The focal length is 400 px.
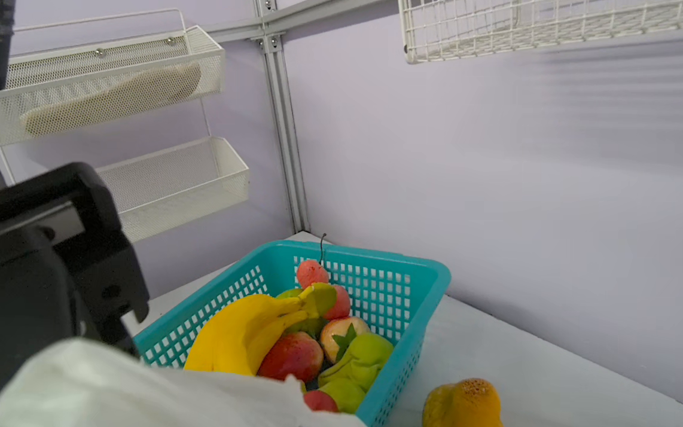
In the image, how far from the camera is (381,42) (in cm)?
57.6

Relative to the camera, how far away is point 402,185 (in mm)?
627

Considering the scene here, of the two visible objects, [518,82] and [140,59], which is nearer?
[518,82]

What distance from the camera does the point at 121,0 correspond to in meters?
0.60

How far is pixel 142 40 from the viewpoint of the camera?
0.61 m

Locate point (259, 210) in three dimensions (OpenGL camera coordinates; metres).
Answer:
(-0.177, 0.005, -0.829)

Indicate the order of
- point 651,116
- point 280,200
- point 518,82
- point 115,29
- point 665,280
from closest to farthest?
point 651,116, point 665,280, point 518,82, point 115,29, point 280,200

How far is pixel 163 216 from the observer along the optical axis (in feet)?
1.87

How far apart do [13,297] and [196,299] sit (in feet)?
1.31

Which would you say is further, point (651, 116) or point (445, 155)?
point (445, 155)

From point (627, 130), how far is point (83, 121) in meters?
0.60

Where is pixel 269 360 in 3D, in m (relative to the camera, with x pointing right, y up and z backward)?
(-0.081, -0.151, -0.432)

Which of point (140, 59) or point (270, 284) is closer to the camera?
point (270, 284)

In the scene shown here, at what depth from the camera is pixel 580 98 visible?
41.4 centimetres

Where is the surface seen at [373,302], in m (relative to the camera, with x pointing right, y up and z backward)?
(0.035, -0.102, -0.501)

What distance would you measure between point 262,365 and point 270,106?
0.52 m

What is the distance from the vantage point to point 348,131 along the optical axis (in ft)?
2.25

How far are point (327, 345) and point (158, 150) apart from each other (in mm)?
442

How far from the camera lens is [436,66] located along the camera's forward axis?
0.52 metres

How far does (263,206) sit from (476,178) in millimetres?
453

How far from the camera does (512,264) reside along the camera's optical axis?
0.52 metres

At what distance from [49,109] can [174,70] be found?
6.53 inches

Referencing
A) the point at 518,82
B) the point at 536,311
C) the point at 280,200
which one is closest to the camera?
the point at 518,82
